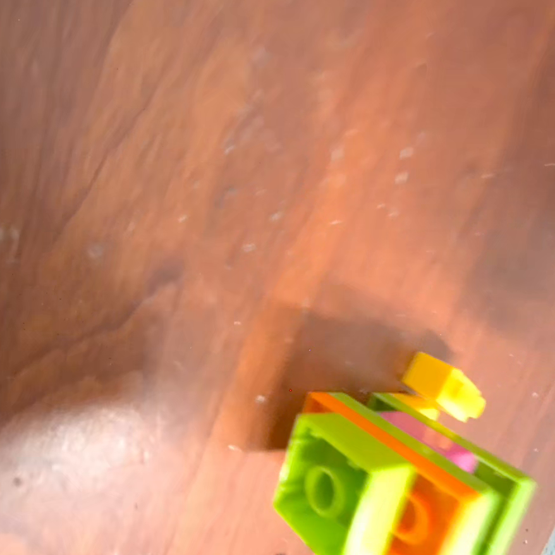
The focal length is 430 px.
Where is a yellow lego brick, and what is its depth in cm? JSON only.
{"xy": [433, 379], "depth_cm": 18.0}
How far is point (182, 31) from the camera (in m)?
0.092
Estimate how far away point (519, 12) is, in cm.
15.5
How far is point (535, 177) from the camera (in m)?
0.200
